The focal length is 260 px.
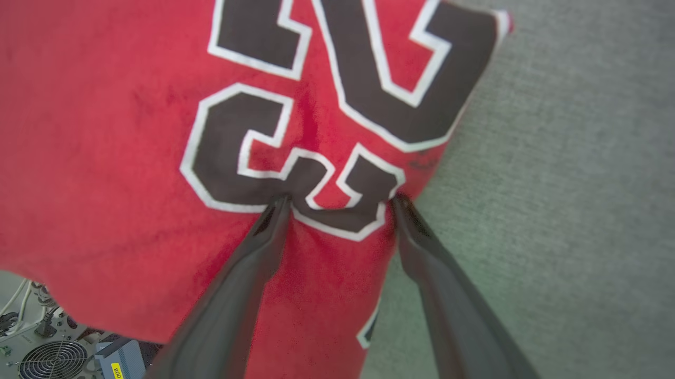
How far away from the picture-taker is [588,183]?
8.3 cm

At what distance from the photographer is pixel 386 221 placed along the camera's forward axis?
0.10 metres

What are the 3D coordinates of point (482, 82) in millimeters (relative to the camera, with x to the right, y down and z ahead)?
(49, -34, 84)

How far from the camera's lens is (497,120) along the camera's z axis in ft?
0.28

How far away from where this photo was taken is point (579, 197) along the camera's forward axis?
84mm

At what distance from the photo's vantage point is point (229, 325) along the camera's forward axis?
0.06m

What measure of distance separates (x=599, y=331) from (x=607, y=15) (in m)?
0.11

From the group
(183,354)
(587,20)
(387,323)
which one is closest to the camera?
(183,354)

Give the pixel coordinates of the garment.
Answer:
(105,131)

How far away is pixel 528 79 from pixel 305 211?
90 millimetres

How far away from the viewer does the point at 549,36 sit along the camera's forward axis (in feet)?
0.26

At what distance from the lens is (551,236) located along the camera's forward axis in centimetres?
8.8

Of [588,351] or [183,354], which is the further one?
[588,351]

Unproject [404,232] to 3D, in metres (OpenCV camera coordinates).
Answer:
(0.023, 0.015, 0.086)

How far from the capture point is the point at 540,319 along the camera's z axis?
0.310 feet

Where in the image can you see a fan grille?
[52,361]

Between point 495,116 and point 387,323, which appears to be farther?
point 387,323

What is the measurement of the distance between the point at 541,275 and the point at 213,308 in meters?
0.11

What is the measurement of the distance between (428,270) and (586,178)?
6.3cm
